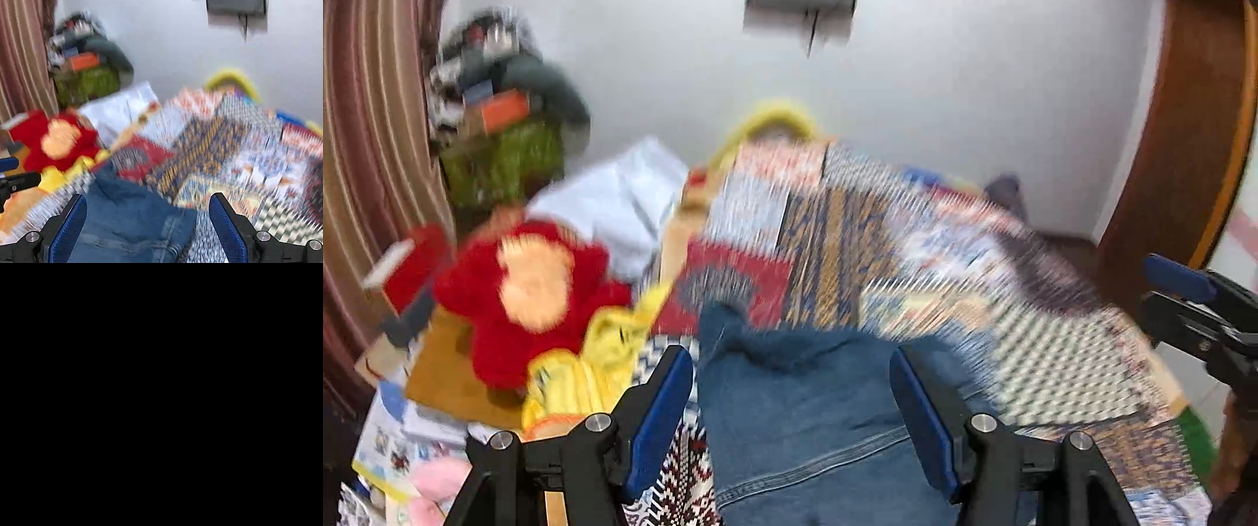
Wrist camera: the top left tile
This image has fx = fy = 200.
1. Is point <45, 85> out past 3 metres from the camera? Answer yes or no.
no
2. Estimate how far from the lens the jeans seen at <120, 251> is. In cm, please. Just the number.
24
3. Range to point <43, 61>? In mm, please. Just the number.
1501
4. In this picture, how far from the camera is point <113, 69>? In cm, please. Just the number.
172
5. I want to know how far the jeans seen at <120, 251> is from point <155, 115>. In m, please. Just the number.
0.50
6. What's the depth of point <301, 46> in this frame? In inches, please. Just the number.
40
